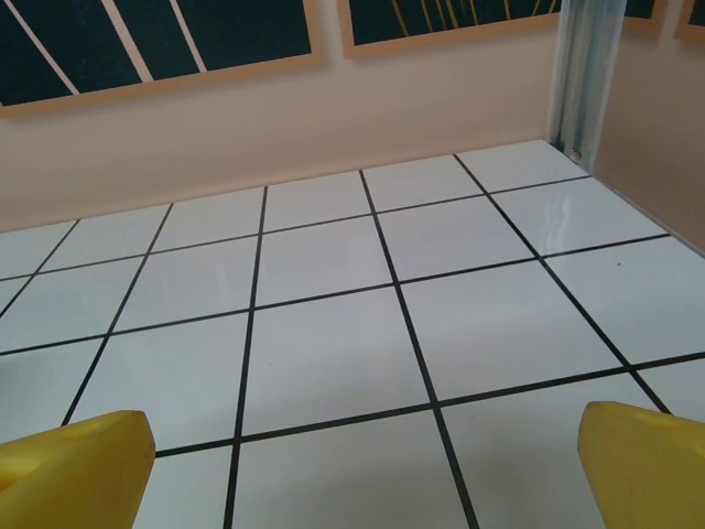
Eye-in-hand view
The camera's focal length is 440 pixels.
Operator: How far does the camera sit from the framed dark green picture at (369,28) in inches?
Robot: 16.6 inches.
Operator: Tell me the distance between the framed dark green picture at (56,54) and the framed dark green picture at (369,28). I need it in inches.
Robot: 11.7 inches.
